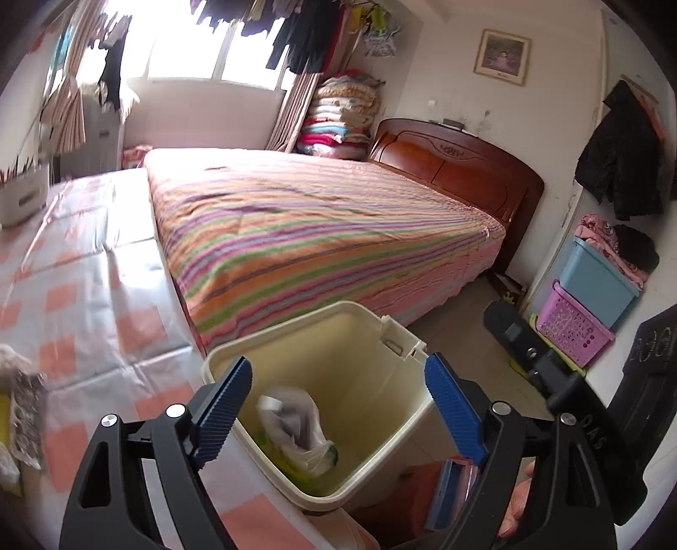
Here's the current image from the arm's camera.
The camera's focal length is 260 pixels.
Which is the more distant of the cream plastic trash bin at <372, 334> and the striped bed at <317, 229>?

The striped bed

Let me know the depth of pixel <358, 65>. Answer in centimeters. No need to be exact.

230 centimeters

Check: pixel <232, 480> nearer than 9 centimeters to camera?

Nope

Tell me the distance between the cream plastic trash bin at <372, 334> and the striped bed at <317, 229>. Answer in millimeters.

276 millimeters

